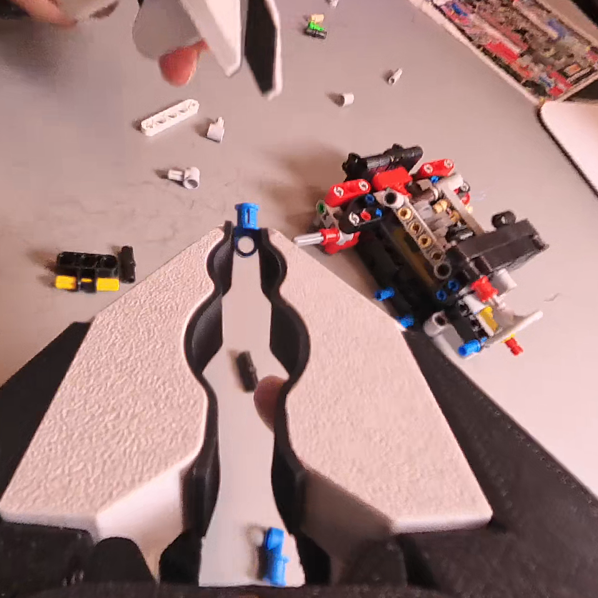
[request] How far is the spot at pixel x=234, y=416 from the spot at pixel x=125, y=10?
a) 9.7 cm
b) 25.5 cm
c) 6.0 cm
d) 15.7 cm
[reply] b
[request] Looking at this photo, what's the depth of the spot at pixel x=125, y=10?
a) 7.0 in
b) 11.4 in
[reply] b
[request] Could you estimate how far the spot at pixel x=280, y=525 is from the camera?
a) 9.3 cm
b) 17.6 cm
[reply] b
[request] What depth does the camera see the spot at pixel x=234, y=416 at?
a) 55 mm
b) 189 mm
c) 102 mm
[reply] b
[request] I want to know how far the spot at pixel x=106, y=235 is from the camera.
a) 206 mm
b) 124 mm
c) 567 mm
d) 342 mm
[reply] a
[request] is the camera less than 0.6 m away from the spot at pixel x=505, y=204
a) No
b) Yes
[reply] b
